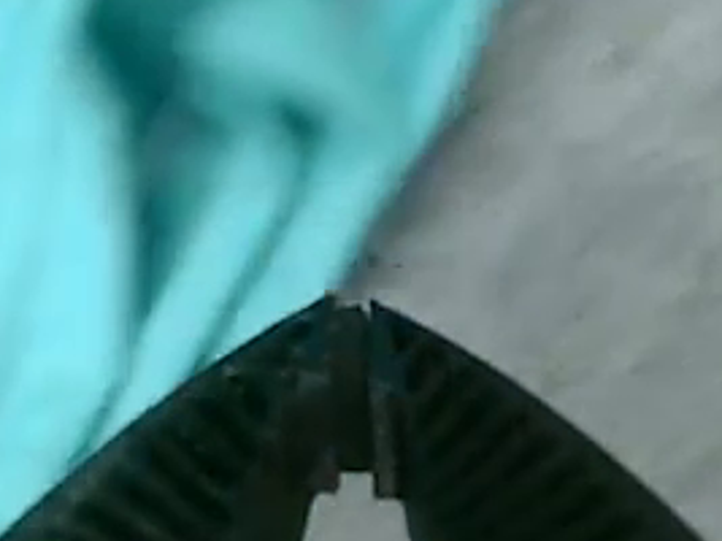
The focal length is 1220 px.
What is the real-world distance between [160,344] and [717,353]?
0.260 ft

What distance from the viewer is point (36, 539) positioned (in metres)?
0.099

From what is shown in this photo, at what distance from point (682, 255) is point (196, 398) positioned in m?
0.082

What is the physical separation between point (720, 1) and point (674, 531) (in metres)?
0.085

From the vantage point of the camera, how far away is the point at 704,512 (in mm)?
185

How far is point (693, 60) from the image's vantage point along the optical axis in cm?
16.0

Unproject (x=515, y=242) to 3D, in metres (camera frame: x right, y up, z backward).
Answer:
(0.021, 0.004, -0.165)

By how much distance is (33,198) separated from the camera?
146 mm

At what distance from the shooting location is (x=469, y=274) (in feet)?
0.542

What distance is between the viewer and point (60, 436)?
158 mm

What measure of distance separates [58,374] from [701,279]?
88mm

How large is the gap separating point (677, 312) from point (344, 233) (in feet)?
0.167

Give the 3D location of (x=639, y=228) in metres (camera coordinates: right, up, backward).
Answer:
(0.038, 0.006, -0.167)

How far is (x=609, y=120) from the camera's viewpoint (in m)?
0.161

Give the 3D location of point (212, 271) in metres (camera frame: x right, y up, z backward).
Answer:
(-0.019, 0.000, -0.155)

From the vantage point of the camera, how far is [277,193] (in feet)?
0.503

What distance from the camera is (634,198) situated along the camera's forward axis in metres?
0.166

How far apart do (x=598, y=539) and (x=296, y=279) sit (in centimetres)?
6.8
